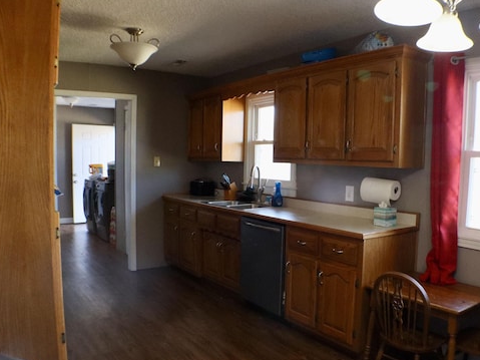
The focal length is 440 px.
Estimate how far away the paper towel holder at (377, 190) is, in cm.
317.6
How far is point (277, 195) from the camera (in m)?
4.20
